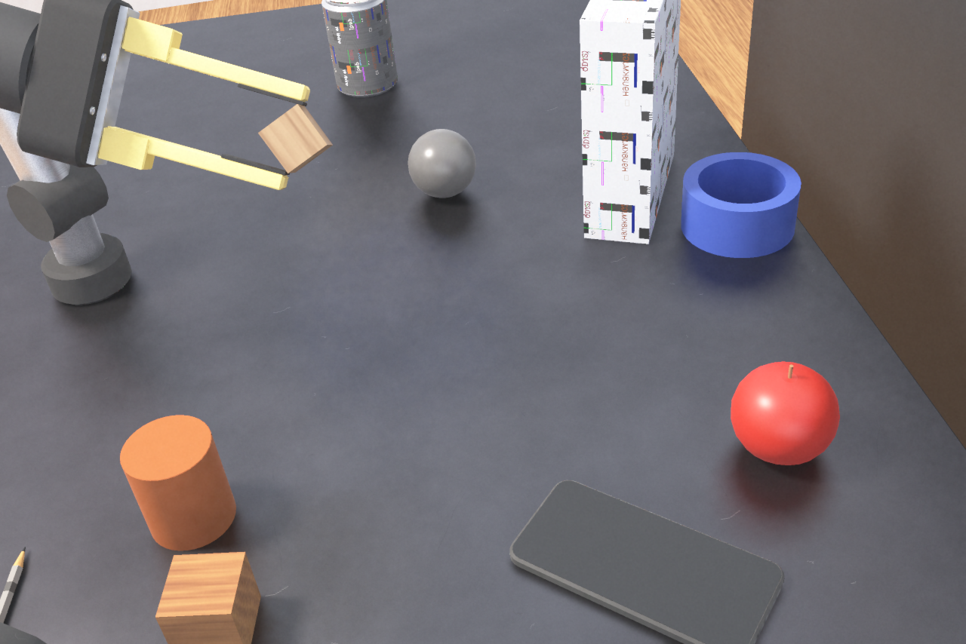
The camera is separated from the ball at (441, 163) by 96.1cm.
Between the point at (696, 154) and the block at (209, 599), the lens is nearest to the block at (209, 599).
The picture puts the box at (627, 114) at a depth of 84.2cm.
